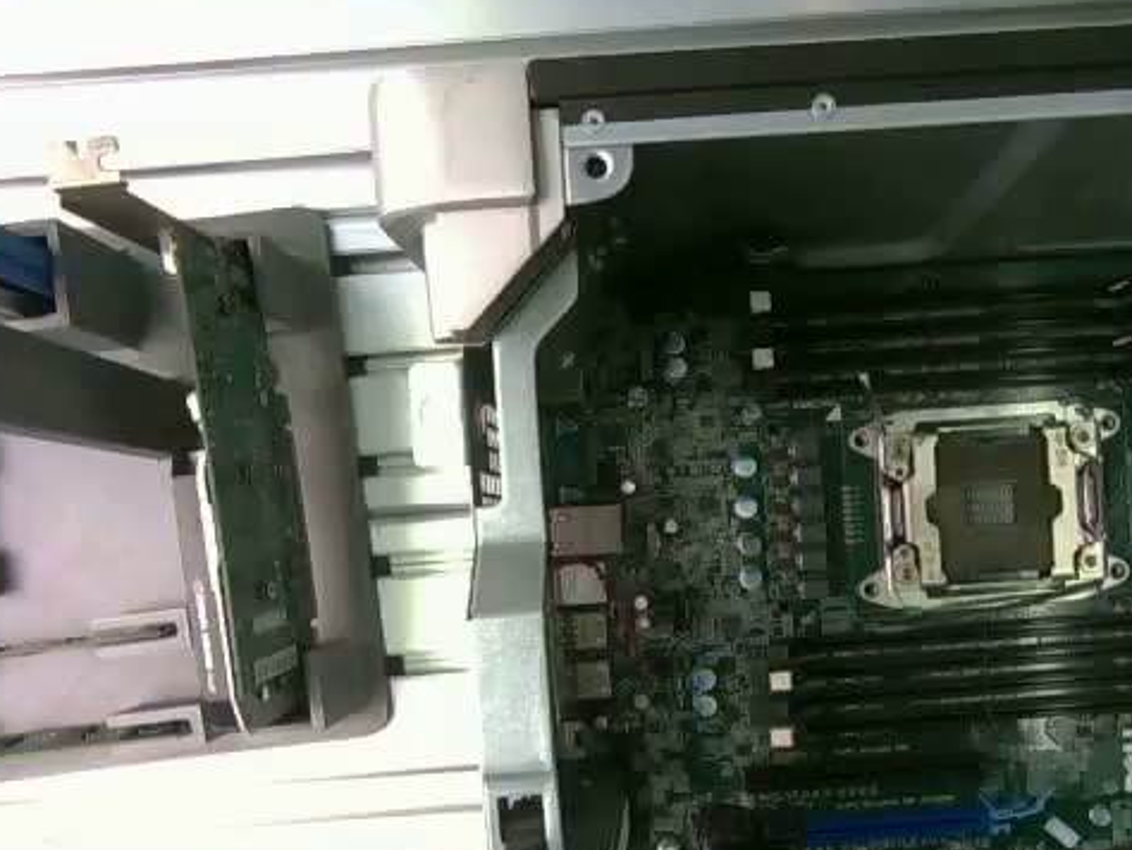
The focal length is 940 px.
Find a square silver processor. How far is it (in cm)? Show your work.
Pixel: (992, 504)
Edges: (879, 512), (1101, 498)
Span in pixels = √((1101 − 879)² + (512 − 498)²) = 222 px
Actual span ≈ 8.4 cm
Depth = focal length × actual span ÷ span in pixels = 940 × 8.4 ÷ 222 = 35.6 cm
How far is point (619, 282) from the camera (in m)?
0.352
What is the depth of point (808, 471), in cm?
35.2
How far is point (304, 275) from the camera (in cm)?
36.1
